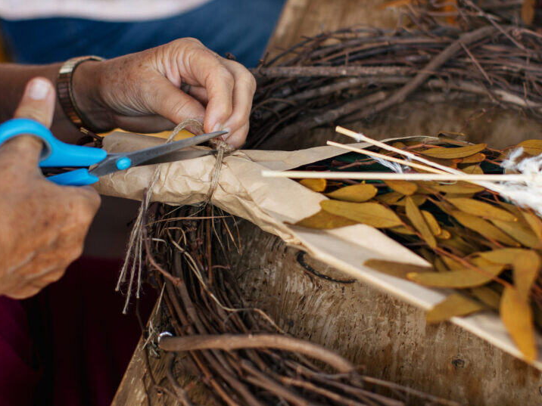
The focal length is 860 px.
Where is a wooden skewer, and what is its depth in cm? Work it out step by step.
Position in the image: (397, 175)
Opposite edges: (261, 173), (540, 178)
Apparent span = √((540 - 261)² + (178 - 173)²) = 279 px
Real span ≈ 21.4 cm
Depth = focal length × real span / apparent span = 860 × 21.4 / 279 = 66.0 cm
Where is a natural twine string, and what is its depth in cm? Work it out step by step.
Position in the image: (142, 213)
Opposite edges: (116, 290), (203, 124)
Apparent span = √((203 - 116)² + (290 - 124)²) = 187 px
Real span ≈ 14.8 cm
Depth = focal length × real span / apparent span = 860 × 14.8 / 187 = 68.1 cm
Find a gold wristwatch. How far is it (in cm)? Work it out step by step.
Position in the image: (69, 91)
Opposite edges: (70, 59), (77, 128)
Apparent span = √((77 - 70)² + (128 - 59)²) = 69 px
Real span ≈ 6.6 cm
Depth = focal length × real span / apparent span = 860 × 6.6 / 69 = 82.3 cm
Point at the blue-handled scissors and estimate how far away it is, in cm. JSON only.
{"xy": [91, 154], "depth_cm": 66.1}
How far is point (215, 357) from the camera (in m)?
0.616
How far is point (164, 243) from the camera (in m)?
0.679
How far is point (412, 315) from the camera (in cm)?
68.3
